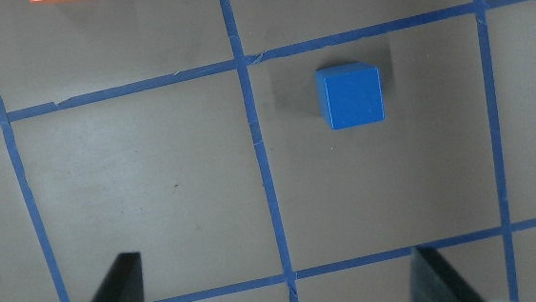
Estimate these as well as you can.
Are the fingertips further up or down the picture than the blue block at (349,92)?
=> down
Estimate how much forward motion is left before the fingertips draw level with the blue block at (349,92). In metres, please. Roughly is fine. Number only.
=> 0.24
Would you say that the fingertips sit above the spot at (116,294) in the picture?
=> yes
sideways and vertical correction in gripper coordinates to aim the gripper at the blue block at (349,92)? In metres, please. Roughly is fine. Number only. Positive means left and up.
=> (-0.08, 0.04)
